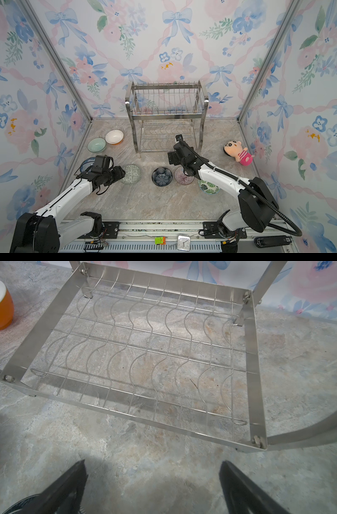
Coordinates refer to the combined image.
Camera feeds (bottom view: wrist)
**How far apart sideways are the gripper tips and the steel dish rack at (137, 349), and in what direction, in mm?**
Approximately 31mm left.

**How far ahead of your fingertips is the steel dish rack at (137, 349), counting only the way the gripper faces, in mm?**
Still 245mm.

